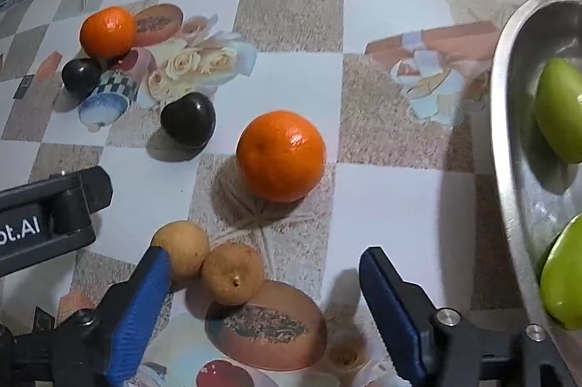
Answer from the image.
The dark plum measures 26 mm across.
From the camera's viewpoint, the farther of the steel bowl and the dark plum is the dark plum.
